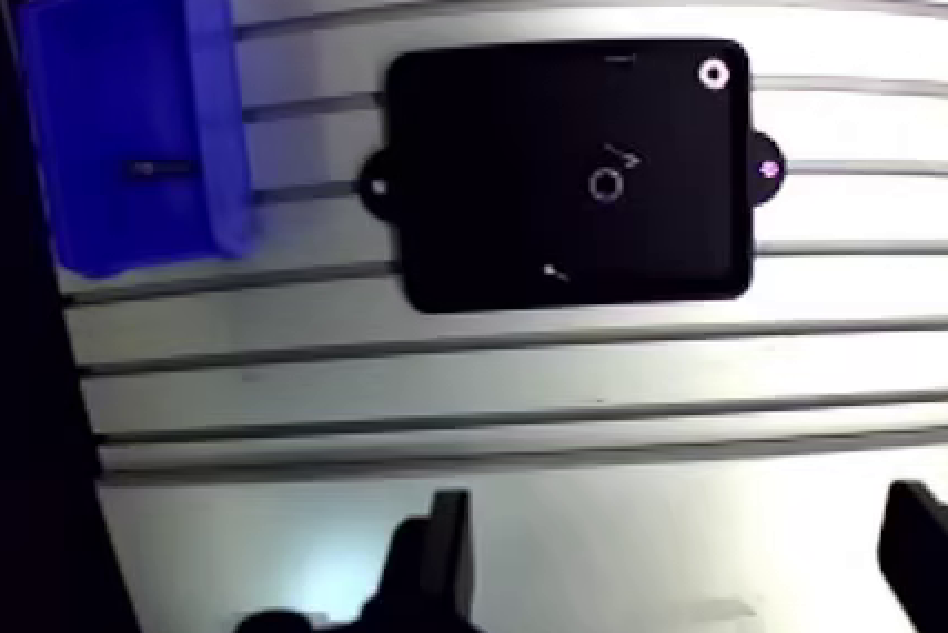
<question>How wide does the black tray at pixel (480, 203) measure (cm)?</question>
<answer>Around 15.3 cm across.</answer>
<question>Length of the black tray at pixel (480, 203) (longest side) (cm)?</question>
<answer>Approximately 24.9 cm.</answer>
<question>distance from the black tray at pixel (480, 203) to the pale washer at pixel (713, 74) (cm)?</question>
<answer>15.2 cm</answer>
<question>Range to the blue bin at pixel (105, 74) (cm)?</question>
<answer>The blue bin at pixel (105, 74) sits about 44.1 cm away.</answer>
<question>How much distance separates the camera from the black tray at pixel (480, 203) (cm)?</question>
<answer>Estimated at 47.3 cm.</answer>
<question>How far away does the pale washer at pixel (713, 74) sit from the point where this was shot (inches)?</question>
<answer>Looks like 17.6 in.</answer>
